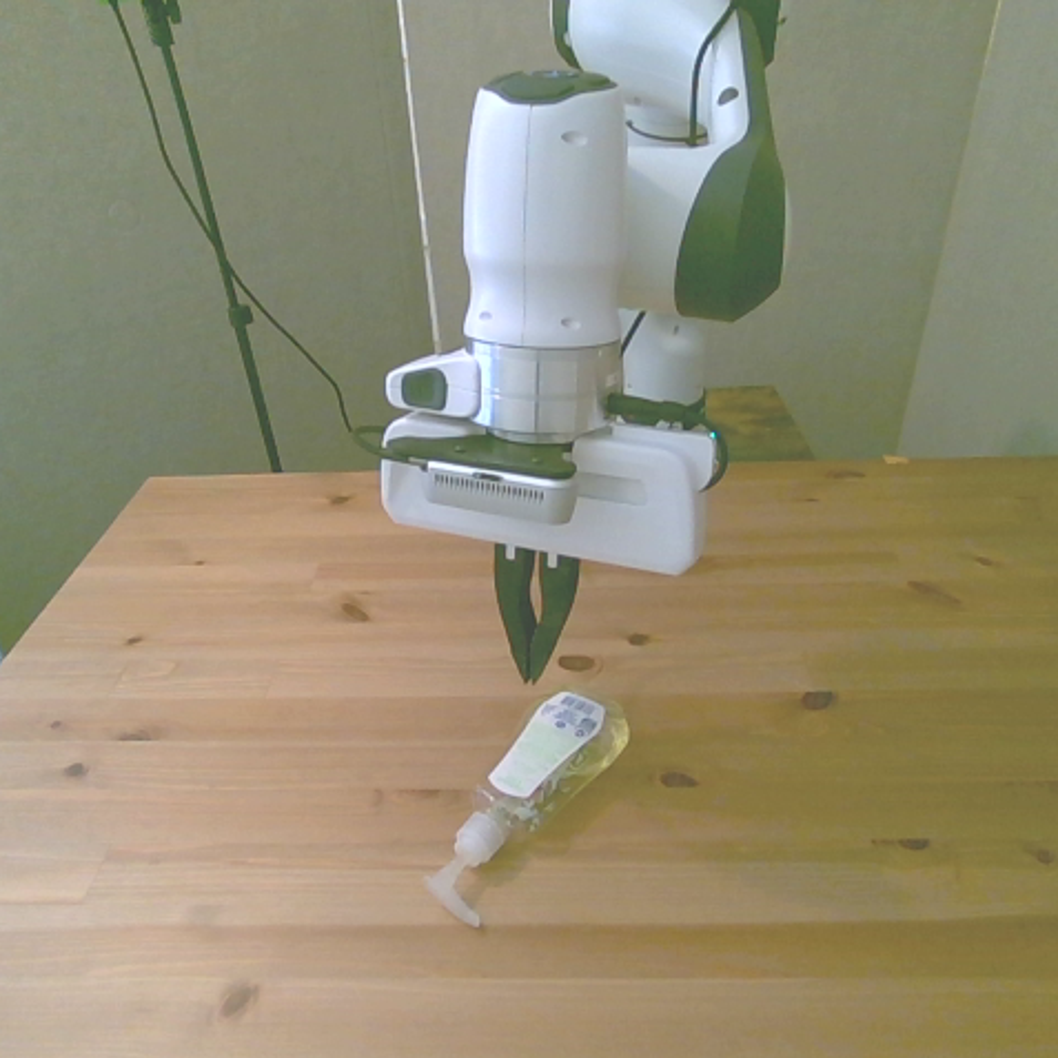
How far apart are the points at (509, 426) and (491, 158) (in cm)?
13.2
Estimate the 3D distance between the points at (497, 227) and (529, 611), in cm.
22.9
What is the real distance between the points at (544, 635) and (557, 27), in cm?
57.2
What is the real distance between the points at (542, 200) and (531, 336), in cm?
6.5
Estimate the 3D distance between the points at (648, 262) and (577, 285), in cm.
7.7
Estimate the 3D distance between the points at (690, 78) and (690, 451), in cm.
29.4
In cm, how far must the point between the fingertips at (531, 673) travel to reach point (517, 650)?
2.4
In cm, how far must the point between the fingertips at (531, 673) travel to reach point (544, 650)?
3.0
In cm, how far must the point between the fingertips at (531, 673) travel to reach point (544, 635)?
4.0
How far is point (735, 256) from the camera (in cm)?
48.1
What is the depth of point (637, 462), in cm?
47.3
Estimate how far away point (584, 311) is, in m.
0.449
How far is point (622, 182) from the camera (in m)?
0.439
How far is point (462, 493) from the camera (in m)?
0.523
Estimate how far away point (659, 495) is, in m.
0.475
